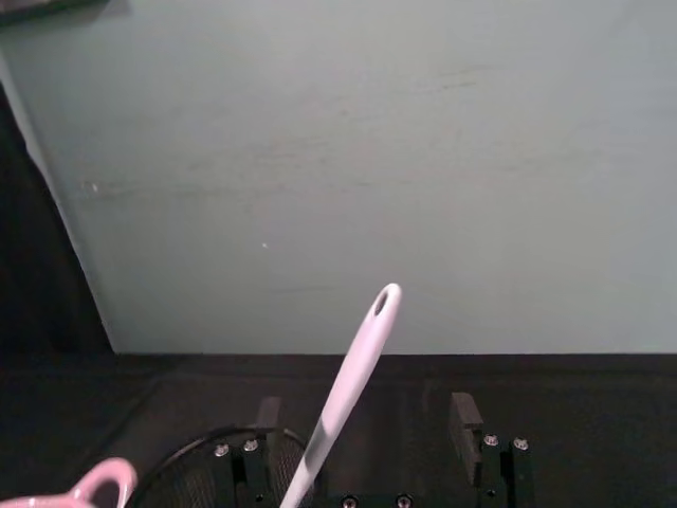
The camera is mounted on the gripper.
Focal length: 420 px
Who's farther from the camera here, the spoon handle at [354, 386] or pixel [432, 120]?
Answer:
Pixel [432, 120].
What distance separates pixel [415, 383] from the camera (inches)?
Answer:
About 15.5 inches.
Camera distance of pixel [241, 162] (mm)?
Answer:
About 735 millimeters.
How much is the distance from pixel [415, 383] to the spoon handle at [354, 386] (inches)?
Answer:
About 9.3 inches.
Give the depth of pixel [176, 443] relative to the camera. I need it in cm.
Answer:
About 36.5 centimeters.
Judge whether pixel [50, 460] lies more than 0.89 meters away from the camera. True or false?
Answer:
False.
